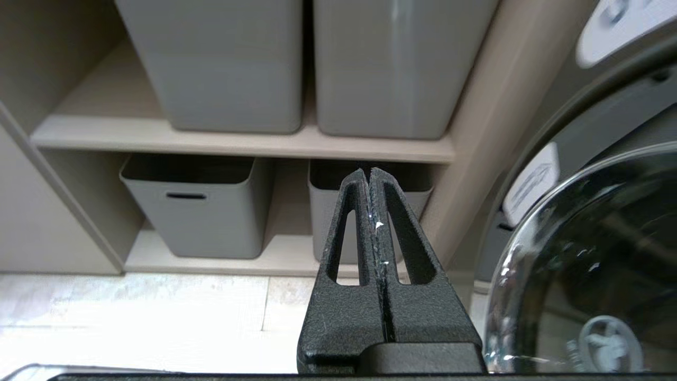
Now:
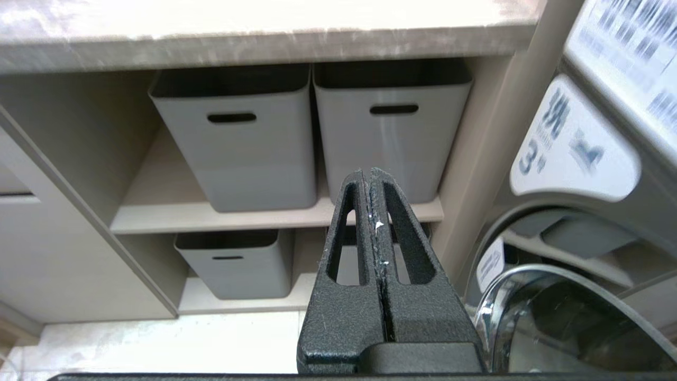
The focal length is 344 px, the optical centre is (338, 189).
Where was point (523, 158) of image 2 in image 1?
[610, 6]
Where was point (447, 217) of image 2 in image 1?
[458, 159]
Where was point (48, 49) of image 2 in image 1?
out of view
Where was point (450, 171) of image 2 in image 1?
[470, 93]
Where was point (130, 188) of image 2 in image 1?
[68, 97]
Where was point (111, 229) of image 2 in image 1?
[33, 139]
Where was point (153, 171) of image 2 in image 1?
[101, 83]
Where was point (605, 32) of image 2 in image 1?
out of view
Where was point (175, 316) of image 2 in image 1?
[121, 273]
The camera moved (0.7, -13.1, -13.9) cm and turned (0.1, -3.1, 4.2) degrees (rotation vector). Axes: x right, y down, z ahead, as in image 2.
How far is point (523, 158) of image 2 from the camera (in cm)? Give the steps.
In image 1: (610, 6)
Lens distortion: small
Without the rotation = (610, 6) rotated by (-0.1, 3.1, -4.2) degrees = (626, -22)
Parallax in y = -22 - 158 = -180 px
Pixels from centre = -22 - 189 = -211 px
Depth = (focal length * move down - pixels from centre * move ahead) / parallax = (344 * (-13.1) - (-211) * (-13.9)) / (-180) = (-4506.4 - 2932.9) / (-180) = -7439.3 / (-180) = 41.3 cm
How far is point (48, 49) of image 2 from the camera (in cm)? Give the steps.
In image 1: out of view, so can't triangulate
Depth by eye: about 38.8 cm
